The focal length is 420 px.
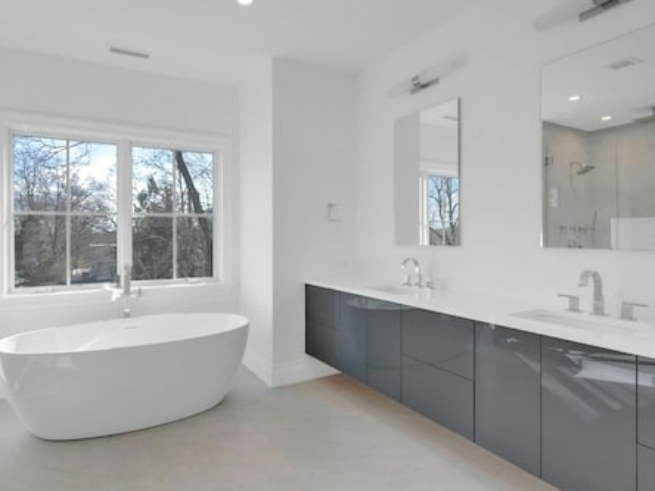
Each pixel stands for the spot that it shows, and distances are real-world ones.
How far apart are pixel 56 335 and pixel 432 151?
9.41 feet

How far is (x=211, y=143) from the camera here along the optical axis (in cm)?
366

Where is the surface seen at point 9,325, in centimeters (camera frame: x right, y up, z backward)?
(-229, -58, -273)

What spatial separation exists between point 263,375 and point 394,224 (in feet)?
5.16

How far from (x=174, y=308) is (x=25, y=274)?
1162mm

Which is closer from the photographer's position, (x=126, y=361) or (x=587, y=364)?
(x=587, y=364)

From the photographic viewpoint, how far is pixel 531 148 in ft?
7.90

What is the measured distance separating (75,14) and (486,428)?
322 cm

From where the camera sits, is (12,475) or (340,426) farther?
(340,426)

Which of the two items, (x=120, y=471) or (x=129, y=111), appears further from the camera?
(x=129, y=111)

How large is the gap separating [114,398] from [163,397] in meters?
0.28

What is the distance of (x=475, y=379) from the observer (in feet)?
6.71

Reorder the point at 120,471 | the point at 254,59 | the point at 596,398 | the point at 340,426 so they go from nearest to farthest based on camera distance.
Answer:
the point at 596,398, the point at 120,471, the point at 340,426, the point at 254,59

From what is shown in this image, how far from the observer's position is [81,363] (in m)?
2.10

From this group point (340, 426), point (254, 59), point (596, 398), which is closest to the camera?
point (596, 398)

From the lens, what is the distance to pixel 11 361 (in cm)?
199

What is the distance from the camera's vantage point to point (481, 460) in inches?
90.6

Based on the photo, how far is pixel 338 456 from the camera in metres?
2.25

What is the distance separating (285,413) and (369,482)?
0.86m

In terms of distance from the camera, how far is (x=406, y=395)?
2.44 metres

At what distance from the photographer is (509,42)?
8.20 ft

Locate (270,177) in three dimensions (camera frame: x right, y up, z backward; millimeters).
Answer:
(-453, 525, -3179)

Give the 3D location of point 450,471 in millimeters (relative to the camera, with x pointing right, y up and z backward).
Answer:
(592, -1119, -2183)
